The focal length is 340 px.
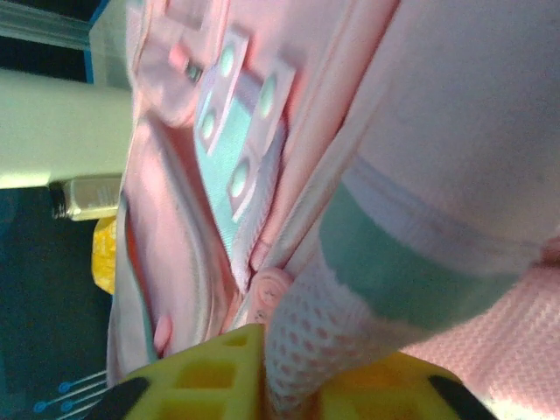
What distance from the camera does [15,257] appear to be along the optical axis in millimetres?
570

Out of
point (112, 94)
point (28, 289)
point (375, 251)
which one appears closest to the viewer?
point (375, 251)

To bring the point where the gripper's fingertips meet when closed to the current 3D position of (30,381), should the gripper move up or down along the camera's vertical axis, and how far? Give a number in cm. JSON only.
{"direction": "down", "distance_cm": 25.8}

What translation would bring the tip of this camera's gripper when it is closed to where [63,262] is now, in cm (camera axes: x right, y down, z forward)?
(-39.8, 5.4, 52.5)

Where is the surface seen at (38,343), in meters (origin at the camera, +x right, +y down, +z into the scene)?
(-0.428, 0.229, 0.598)

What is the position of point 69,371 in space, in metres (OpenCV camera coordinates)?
(-0.395, 0.294, 0.632)

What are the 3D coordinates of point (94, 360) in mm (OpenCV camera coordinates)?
(-363, 288, 661)

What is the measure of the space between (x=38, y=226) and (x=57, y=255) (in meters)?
0.060

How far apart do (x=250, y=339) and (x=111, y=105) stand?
42.9 cm

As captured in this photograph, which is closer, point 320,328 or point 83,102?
point 320,328

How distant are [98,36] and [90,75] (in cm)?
8.3

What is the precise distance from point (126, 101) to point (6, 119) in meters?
0.127

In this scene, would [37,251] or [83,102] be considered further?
[37,251]

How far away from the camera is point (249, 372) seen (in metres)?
0.065

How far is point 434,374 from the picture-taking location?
64mm

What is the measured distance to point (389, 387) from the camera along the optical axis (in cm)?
6.0

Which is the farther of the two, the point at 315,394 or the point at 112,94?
the point at 112,94

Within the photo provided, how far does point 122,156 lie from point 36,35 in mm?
337

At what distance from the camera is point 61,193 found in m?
0.393

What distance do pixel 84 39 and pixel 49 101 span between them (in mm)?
298

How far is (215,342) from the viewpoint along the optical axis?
7.8 cm

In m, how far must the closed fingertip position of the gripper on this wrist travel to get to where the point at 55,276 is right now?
0.663

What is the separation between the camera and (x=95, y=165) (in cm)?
41.1

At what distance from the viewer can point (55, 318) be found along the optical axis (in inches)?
24.15

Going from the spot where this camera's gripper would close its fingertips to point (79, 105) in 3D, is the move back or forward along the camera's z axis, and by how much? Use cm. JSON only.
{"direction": "forward", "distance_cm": 30.5}

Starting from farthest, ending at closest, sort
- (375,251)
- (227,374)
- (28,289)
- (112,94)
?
(28,289) > (112,94) > (227,374) > (375,251)

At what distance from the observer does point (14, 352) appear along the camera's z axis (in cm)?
57.5
